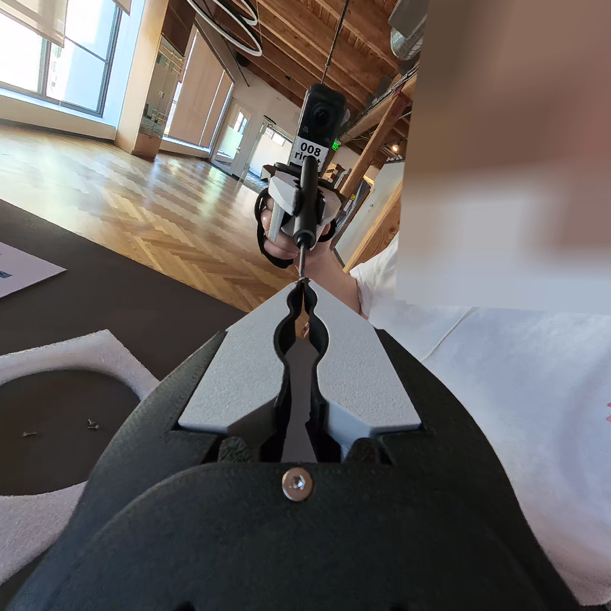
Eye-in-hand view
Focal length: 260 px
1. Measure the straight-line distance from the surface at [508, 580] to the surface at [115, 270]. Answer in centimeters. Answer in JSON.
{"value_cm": 39.4}
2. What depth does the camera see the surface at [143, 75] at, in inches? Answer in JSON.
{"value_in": 174.5}
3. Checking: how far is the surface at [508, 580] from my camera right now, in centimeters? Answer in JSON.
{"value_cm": 3.9}
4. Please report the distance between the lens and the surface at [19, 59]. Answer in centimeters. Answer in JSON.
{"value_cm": 315.3}
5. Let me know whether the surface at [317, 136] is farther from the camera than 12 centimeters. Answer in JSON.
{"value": true}
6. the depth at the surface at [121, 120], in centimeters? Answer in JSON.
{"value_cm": 471.7}
